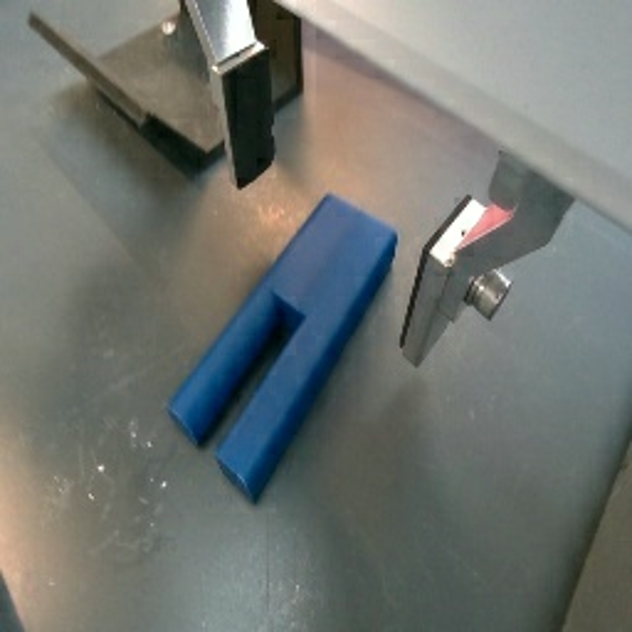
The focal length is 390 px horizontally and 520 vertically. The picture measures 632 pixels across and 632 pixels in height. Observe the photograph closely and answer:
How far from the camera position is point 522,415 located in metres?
0.14

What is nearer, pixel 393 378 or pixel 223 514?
pixel 223 514

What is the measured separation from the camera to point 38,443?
0.14 m

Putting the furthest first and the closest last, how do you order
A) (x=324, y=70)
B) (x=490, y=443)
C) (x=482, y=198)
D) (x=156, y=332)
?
(x=324, y=70)
(x=482, y=198)
(x=156, y=332)
(x=490, y=443)

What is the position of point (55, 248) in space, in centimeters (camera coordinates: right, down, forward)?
(-12.3, -2.5, 18.6)

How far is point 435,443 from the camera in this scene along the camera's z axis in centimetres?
13.7

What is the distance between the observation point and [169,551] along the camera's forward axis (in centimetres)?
12.3

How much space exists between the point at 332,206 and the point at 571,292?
109 millimetres

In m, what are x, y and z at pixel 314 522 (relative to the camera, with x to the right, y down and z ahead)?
(0.002, 0.051, 0.126)

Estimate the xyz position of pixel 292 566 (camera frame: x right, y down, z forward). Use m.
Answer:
(-0.005, 0.059, 0.120)

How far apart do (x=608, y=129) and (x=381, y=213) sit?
0.14 m

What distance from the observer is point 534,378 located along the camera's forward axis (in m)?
0.15

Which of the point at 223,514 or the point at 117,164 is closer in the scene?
the point at 223,514

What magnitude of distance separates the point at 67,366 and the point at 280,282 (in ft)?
0.30

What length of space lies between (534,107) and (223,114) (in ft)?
0.40

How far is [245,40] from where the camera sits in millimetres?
144

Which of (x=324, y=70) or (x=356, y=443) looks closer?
(x=356, y=443)

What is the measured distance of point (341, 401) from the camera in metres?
0.15

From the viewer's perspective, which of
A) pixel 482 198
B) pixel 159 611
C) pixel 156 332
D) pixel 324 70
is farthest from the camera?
pixel 324 70

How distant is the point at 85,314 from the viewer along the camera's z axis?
167mm

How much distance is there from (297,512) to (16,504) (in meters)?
0.10

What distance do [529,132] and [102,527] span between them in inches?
5.67

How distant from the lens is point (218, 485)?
13.2 centimetres
